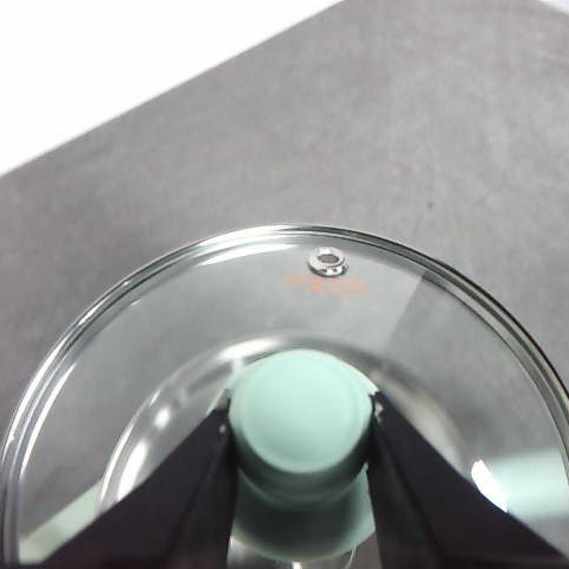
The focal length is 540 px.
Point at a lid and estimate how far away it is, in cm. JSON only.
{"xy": [378, 313], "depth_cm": 17.6}
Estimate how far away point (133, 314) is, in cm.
16.8
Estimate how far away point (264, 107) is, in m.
0.553
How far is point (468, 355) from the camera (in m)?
0.162
